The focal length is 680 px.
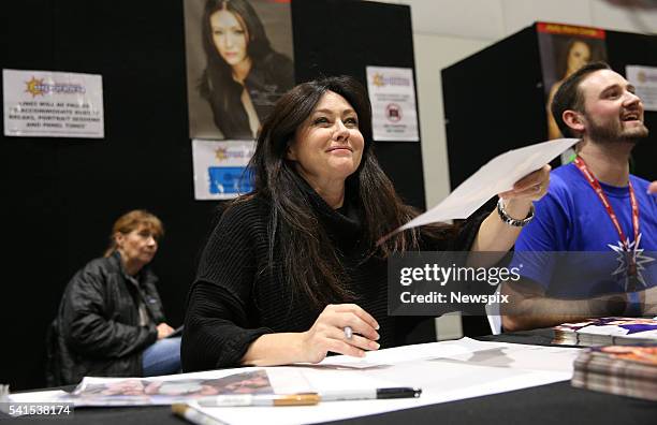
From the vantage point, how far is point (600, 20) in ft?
21.2

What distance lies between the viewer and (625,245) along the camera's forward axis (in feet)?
7.07

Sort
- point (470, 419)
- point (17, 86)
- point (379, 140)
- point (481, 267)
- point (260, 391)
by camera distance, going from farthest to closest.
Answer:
1. point (379, 140)
2. point (17, 86)
3. point (481, 267)
4. point (260, 391)
5. point (470, 419)

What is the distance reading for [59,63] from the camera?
11.1ft

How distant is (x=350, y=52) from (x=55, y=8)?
1626mm

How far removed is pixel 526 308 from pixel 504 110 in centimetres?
328

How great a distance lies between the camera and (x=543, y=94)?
4180 millimetres

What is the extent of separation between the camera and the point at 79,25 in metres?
3.42

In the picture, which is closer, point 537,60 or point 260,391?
point 260,391

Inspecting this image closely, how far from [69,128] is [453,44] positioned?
12.2 feet

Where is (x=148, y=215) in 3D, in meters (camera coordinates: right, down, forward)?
(-0.92, 0.01, 3.46)

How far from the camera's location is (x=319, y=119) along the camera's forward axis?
5.91 feet

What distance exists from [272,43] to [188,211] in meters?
1.06

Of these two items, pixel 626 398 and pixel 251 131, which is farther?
pixel 251 131

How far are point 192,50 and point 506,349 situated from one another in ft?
9.59

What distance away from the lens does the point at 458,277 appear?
1347 mm

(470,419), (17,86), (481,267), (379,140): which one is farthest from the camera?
(379,140)

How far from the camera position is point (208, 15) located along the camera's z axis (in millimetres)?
3703

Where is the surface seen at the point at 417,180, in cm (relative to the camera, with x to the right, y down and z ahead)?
(54, -19, 418)

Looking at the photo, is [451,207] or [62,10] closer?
[451,207]

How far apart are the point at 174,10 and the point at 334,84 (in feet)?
6.83

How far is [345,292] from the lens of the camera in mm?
1611

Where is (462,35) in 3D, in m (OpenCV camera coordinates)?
(1.19, -1.57, 6.06)
